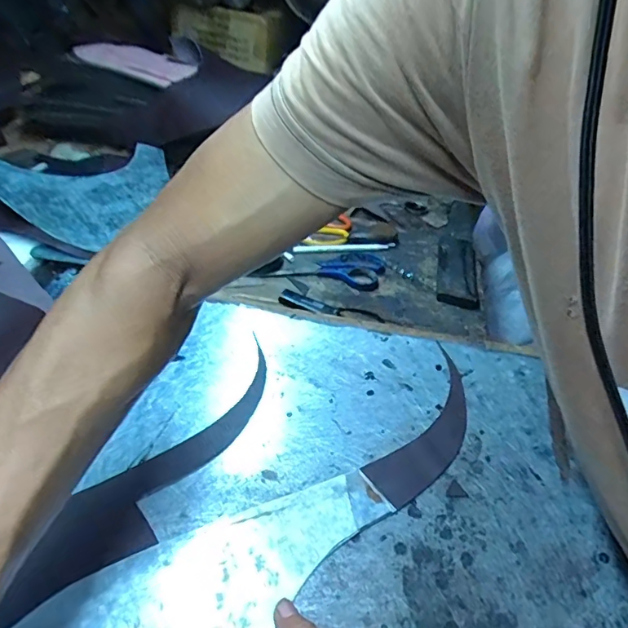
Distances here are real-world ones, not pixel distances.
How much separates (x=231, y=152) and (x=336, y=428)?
0.915ft

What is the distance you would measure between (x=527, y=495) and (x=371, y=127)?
1.121 ft

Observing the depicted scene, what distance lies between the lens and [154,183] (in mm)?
739

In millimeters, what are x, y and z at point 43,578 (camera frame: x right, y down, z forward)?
(-190, 186, 331)

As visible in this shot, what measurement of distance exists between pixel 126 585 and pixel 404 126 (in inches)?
14.04

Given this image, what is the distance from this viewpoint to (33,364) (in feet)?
0.822

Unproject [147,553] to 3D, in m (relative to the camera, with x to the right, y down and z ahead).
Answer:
(-0.126, 0.181, 0.356)

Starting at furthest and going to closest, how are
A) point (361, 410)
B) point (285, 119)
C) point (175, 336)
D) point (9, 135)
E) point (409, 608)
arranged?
point (9, 135) > point (361, 410) > point (409, 608) > point (175, 336) > point (285, 119)

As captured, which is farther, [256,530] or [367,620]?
[256,530]

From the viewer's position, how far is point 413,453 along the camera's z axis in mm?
437

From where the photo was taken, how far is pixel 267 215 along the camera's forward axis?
26.3 cm

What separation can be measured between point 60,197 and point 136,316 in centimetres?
46.4

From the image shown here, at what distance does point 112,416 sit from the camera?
0.898 ft

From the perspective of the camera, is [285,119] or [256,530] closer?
[285,119]

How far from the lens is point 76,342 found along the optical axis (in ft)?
0.842

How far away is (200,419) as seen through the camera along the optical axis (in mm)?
445

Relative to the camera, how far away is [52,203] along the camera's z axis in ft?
2.052

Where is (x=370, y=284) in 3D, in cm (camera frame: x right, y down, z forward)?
(7.7, -4.1, 64.2)

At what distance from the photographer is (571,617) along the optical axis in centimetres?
34.3

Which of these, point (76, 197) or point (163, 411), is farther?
point (76, 197)

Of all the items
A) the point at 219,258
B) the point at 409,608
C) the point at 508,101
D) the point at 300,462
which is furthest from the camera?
the point at 300,462

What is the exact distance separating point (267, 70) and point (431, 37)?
1.014m

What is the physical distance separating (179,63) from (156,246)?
67.8cm
